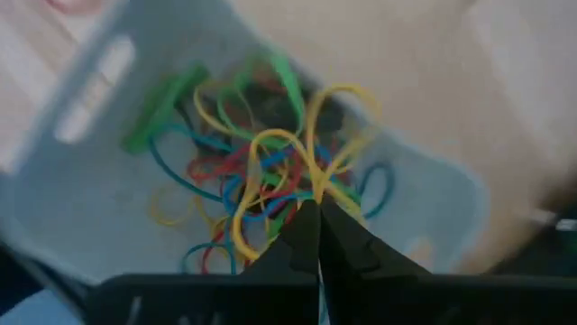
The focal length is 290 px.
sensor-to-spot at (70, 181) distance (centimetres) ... 20.2
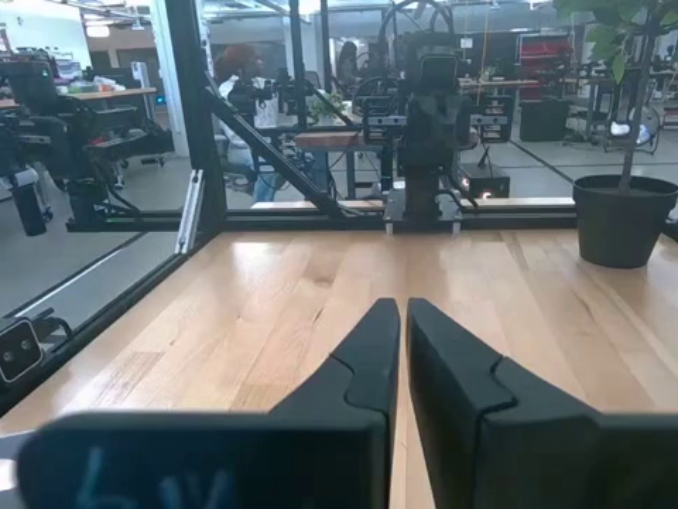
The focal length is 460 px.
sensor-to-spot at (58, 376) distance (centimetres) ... 42.7
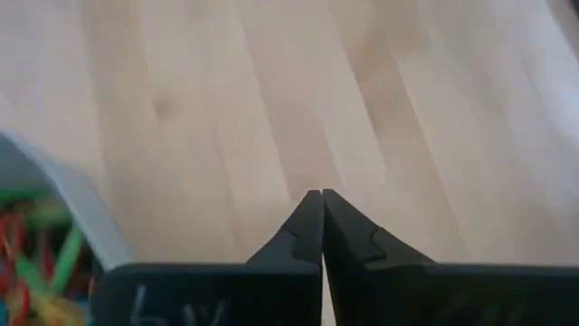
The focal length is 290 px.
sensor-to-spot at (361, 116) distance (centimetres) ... 27.6
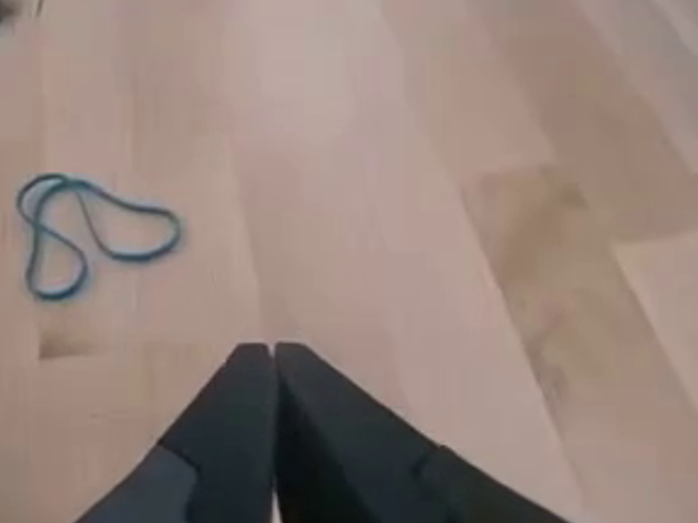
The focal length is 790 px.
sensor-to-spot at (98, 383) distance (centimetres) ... 30.3
